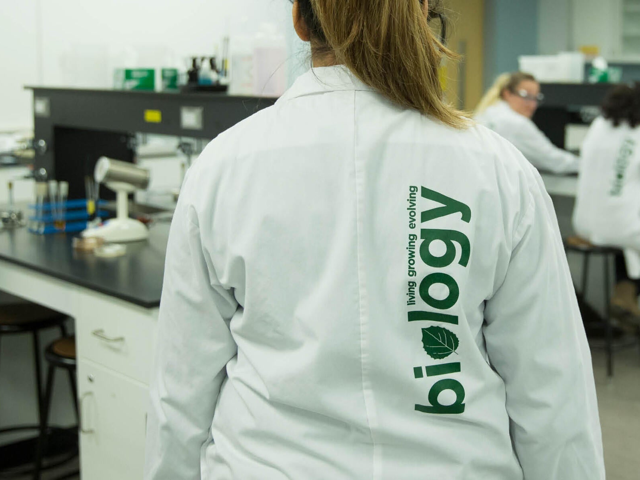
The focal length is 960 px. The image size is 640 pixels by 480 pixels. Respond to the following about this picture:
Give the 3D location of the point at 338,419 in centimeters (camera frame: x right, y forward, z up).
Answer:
(2, 109, -20)

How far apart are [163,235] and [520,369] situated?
2017 mm

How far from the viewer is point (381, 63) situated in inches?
41.2

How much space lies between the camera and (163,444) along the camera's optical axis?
4.08ft

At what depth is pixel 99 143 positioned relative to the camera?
11.6 feet

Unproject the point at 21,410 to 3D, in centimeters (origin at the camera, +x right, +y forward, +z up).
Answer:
(-96, 323, -55)

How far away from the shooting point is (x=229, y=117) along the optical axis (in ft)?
8.17

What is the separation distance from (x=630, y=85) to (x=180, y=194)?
3.29 m

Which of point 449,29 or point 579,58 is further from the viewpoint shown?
point 579,58

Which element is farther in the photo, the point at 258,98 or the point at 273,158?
the point at 258,98

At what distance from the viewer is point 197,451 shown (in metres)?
1.24

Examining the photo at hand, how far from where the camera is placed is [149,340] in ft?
7.07

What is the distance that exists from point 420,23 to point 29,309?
2.24 meters

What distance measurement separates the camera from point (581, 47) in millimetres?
7476

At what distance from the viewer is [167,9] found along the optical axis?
9.19 feet

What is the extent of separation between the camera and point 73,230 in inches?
121

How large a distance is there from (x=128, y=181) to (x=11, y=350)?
0.74 m

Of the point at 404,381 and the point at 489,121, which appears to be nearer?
the point at 404,381

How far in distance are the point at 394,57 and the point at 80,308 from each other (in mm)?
1546

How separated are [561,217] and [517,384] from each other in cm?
358

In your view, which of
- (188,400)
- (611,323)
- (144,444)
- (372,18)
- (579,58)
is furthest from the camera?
(579,58)

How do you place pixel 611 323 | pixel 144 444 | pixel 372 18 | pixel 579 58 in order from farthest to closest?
pixel 579 58
pixel 611 323
pixel 144 444
pixel 372 18

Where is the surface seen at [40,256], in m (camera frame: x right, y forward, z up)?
(-0.74, 2.66, -0.04)
